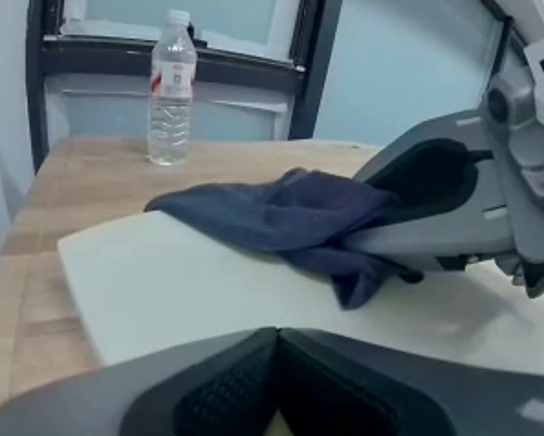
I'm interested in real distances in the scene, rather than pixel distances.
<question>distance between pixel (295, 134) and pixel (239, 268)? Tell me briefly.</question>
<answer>Straight-line distance, pixel (295, 134) to pixel (239, 268): 989 mm.</answer>
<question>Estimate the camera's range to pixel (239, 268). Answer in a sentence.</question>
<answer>From the lens, pixel (239, 268) is about 153 mm away.</answer>
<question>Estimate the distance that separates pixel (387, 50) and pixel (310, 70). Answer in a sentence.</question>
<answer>Measured point to point, pixel (387, 50) and pixel (310, 70) are 513 mm apart.</answer>
